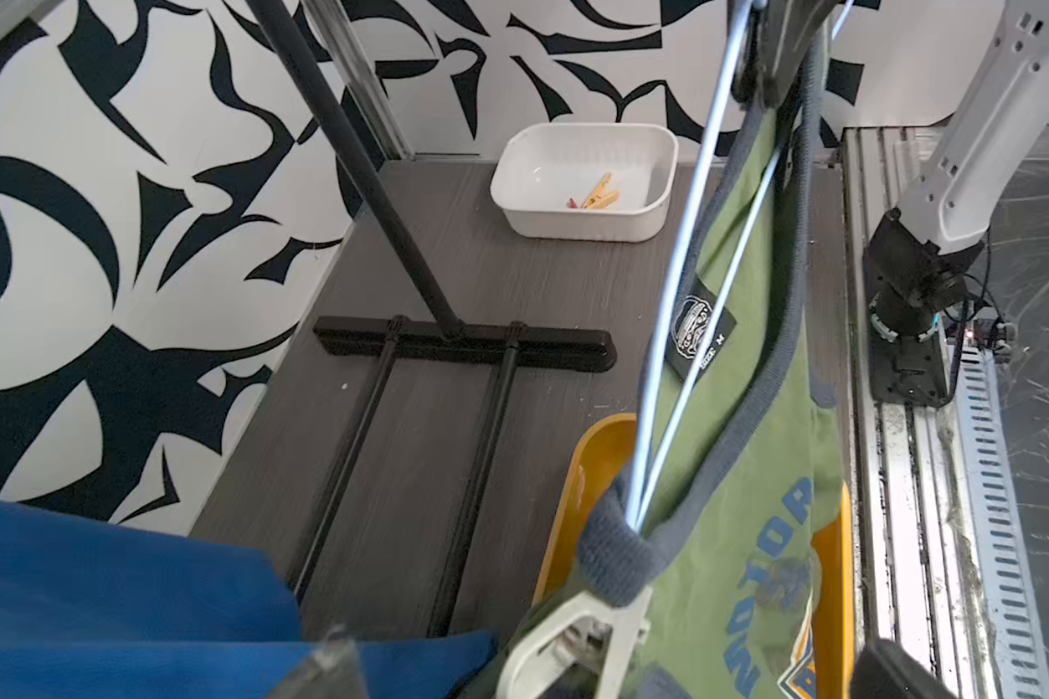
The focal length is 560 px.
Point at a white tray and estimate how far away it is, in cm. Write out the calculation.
Location: (588, 220)
Endpoints: (493, 177), (673, 184)
Size in the image = √((673 − 493)² + (184 − 177)²) = 180 px
Actual size ≈ 25.2 cm
Depth = focal length × actual size / size in the image = 560 × 25.2 / 180 = 78.4 cm
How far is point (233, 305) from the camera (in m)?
0.688
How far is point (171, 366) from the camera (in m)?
0.619
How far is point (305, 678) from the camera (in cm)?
8.7
